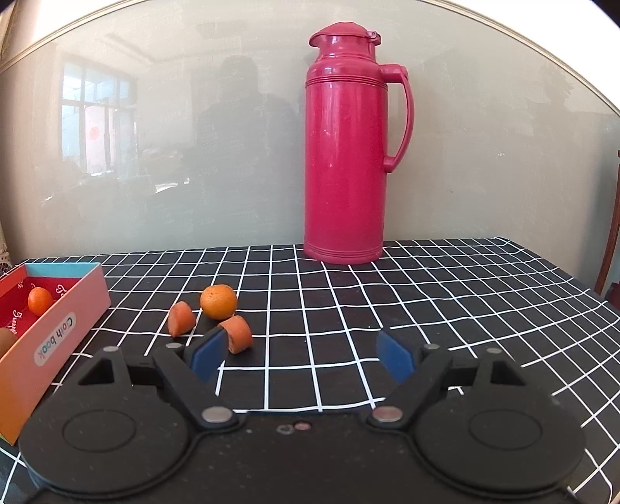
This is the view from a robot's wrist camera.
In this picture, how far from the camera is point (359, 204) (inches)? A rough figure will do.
16 inches.
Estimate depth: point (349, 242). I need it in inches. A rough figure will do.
17 inches.
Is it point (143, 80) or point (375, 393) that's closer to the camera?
Point (375, 393).
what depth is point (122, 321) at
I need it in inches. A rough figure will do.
11 inches.
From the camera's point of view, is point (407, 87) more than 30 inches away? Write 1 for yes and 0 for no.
0
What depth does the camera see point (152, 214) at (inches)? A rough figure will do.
20 inches.
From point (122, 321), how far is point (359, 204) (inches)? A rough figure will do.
14 inches.
